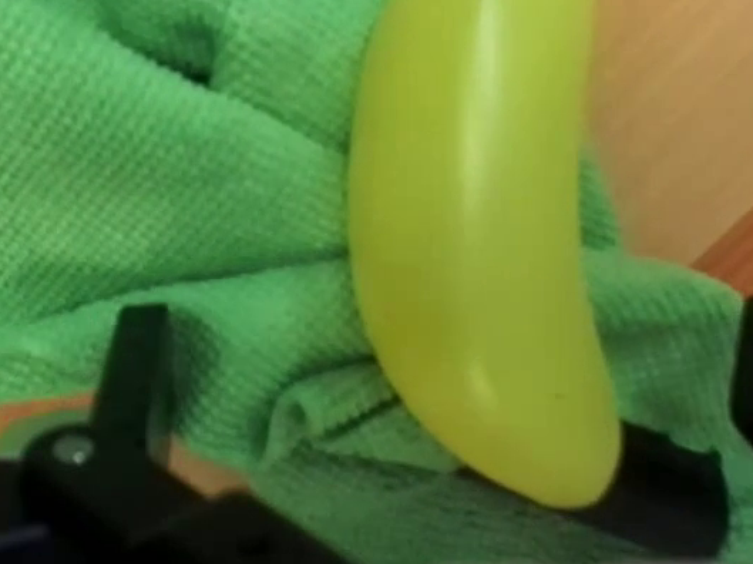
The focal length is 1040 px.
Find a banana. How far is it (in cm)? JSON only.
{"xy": [481, 181], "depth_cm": 13.8}
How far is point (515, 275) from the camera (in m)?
0.139
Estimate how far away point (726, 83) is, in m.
0.170
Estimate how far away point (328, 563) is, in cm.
9.1
